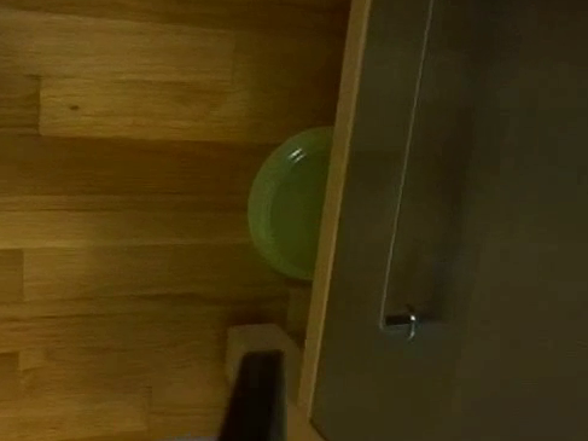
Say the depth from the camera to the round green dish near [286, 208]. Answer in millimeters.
973 mm.

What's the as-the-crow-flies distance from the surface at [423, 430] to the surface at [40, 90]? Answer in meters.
~0.475 m

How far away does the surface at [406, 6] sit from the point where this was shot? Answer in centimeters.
65.1 cm or so.

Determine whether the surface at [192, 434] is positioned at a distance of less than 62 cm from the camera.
Nope.

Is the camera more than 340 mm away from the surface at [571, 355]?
Yep.

